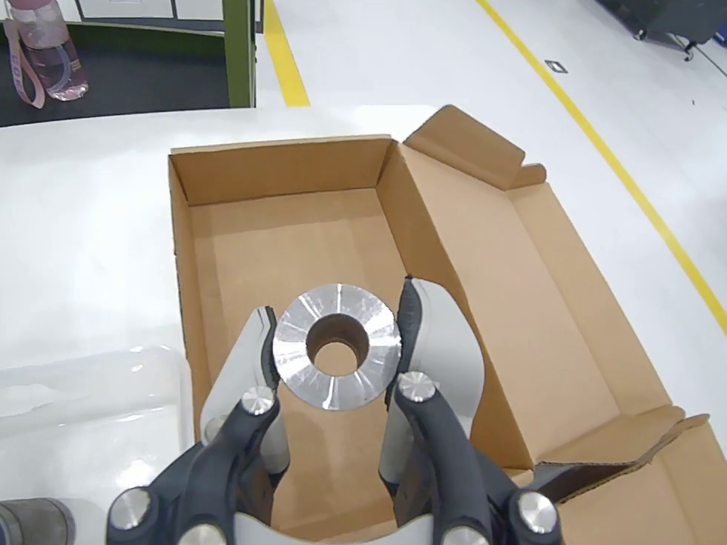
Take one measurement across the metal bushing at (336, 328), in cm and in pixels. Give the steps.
Physical size ≈ 4.0 cm
Opposite edges: (336, 283), (336, 409)
Size in the image = 409 - 283 = 126 px
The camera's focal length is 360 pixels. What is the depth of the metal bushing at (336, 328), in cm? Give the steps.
Depth = focal length * physical size / size in the image = 360 * 4.0 / 126 = 11.4 cm
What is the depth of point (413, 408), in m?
0.085
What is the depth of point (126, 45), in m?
0.695
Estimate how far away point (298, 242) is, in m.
0.357
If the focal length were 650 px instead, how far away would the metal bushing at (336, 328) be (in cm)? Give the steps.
Depth = focal length * physical size / size in the image = 650 * 4.0 / 126 = 20.6 cm
